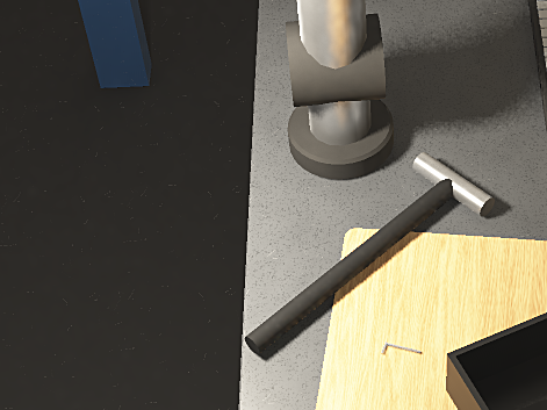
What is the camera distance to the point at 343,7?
1441mm

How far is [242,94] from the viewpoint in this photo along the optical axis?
287.1cm

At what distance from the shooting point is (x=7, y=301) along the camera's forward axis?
2553 millimetres

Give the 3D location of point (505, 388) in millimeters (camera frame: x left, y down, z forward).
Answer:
(-249, 197, 1410)

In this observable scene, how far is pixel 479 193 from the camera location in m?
1.565

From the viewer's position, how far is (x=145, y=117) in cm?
285.0

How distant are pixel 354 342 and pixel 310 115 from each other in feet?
0.997

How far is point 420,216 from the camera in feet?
5.116

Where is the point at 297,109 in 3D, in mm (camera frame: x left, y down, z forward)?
(-31, -121, 1674)

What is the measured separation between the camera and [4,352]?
2.474 m

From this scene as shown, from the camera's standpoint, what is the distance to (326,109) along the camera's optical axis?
5.192 feet

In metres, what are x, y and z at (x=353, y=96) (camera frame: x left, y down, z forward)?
(-0.094, -0.127, 1.553)

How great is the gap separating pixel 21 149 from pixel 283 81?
1.193m

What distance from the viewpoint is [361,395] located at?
142.5cm
